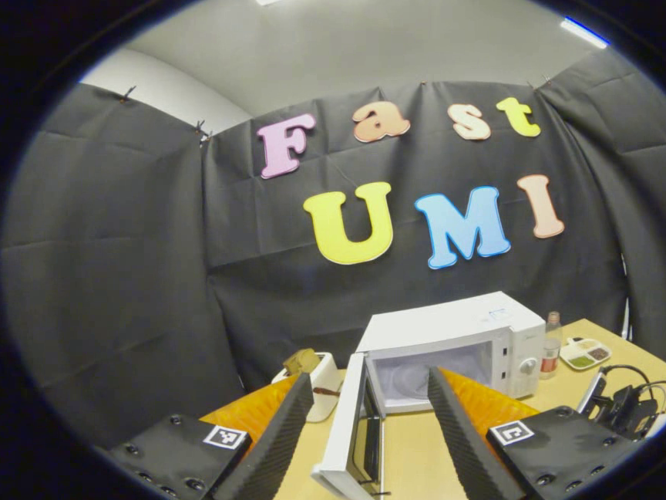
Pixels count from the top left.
Query: Tell me if the white toaster at column 320, row 375 is farther away than the spot at pixel column 178, row 342. (yes/no)
Result: No.
Query: Find the distance between the spot at pixel column 539, row 238 and the camera. In cm, please.
Result: 75.1 centimetres.
Query: Estimate the distance that separates the white toaster at column 320, row 375 and the spot at pixel column 376, row 322. In cm, please.
Result: 24.0 centimetres.
Query: Seen from the camera, which is farther off, the spot at pixel column 376, row 322 or the spot at pixel column 280, row 238?
Result: The spot at pixel column 280, row 238.
